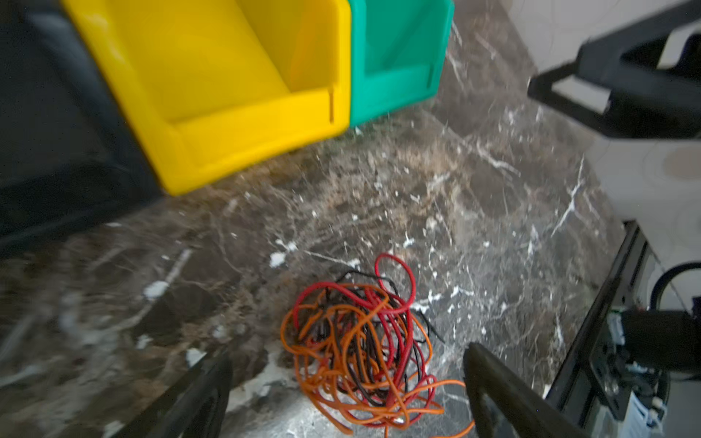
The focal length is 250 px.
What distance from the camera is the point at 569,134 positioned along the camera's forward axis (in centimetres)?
45.9

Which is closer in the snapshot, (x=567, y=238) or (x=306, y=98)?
(x=306, y=98)

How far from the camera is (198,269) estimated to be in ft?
0.46

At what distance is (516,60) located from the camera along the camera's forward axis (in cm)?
44.7

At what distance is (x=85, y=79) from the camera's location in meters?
0.08

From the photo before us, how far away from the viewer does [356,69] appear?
0.522ft

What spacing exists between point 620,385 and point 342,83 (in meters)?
0.43

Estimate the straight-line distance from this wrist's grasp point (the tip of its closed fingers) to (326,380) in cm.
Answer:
5.2

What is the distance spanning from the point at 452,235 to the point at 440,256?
0.093 feet

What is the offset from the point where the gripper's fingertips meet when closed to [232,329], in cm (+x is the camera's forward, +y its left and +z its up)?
(4.4, 6.4, -0.7)

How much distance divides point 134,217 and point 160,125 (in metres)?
0.06

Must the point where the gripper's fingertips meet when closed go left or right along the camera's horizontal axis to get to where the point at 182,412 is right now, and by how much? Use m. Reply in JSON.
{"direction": "left", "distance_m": 0.045}

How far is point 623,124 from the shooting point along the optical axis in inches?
7.10

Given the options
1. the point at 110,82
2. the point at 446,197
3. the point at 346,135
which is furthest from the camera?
the point at 446,197

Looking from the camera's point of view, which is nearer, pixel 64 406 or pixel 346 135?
pixel 64 406

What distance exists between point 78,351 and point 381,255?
173 millimetres

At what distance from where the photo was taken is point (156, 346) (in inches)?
4.79

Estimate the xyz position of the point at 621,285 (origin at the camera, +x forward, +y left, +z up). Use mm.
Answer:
(354, -397, -89)

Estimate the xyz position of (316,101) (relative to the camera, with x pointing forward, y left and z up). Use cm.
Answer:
(15.6, 2.0, 7.0)

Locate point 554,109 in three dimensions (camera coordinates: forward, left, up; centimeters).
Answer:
(19.0, -16.1, 8.0)

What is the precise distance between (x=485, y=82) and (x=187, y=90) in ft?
1.27

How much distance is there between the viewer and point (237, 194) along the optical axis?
160mm

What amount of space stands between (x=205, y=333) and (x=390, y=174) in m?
0.18

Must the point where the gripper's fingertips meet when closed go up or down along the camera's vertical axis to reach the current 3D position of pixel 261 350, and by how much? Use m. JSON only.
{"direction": "down", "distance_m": 0.020}

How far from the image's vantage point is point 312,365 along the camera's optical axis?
0.492 feet

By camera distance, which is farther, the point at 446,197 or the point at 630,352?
the point at 630,352

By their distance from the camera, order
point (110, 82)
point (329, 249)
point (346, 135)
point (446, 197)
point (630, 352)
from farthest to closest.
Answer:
point (630, 352) → point (446, 197) → point (346, 135) → point (329, 249) → point (110, 82)
